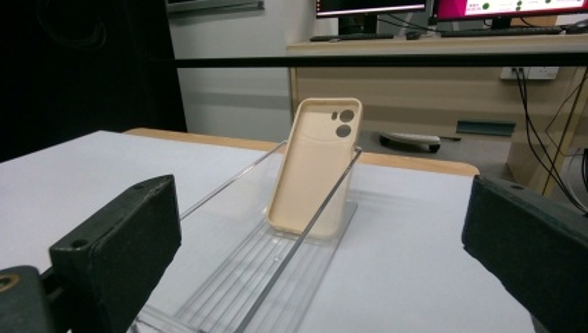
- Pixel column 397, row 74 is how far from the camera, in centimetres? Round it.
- 136 cm.
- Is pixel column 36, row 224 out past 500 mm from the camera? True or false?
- False.
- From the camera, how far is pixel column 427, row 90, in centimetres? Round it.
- 134 cm.
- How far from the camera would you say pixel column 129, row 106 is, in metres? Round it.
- 1.57 m.
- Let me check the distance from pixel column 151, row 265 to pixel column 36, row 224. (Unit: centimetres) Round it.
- 40 cm.
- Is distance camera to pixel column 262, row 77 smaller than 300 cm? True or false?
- True.
